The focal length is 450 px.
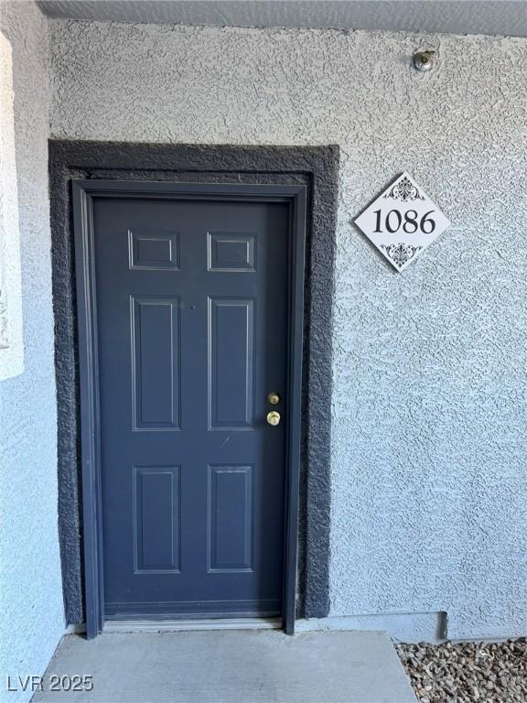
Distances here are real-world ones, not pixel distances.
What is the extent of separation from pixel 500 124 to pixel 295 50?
113cm

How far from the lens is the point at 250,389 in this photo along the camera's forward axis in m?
2.53

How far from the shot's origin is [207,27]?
2.23 m

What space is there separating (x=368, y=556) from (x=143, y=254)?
2102 mm

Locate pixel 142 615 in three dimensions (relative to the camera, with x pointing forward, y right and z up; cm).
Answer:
(262, -71, -154)

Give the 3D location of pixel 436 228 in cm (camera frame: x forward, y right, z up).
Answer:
(236, 91, 65)

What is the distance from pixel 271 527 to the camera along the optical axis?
8.63 feet

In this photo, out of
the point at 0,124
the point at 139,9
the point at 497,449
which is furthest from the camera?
the point at 497,449

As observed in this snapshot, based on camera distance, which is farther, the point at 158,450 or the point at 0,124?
the point at 158,450

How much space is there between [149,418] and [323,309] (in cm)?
114

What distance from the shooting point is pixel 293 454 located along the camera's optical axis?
247cm

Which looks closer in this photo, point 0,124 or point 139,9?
point 0,124

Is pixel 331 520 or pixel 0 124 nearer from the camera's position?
pixel 0 124

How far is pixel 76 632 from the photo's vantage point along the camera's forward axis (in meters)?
2.54

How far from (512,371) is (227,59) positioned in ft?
7.31

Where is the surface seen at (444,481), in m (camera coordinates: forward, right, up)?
(2.53, 1.02, -0.74)

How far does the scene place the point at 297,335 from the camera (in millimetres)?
2387

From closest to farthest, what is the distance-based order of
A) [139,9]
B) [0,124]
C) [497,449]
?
[0,124] < [139,9] < [497,449]

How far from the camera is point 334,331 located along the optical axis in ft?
7.86

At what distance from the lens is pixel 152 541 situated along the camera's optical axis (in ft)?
8.52

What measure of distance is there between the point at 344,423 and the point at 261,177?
1378mm

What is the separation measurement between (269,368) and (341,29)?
69.7 inches

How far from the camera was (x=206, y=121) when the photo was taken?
7.45ft
